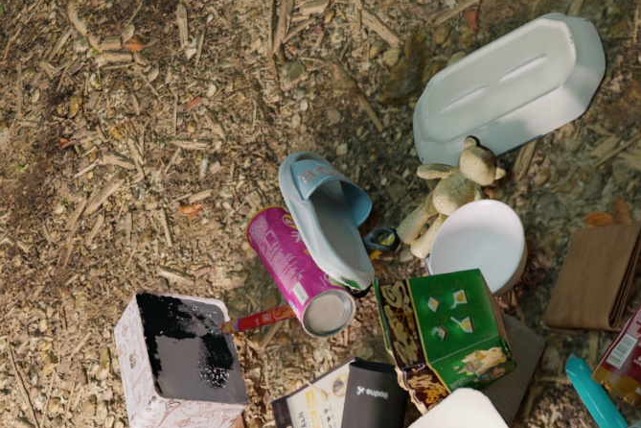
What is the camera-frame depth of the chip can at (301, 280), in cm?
111.2
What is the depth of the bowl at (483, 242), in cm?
98.3
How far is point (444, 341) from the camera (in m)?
0.80
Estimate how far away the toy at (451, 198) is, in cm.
104.8
